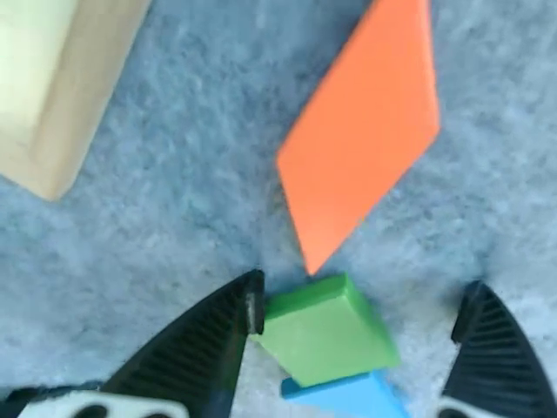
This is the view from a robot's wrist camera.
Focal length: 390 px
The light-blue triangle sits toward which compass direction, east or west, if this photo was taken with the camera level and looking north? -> east
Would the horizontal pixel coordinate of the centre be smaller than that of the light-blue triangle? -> yes
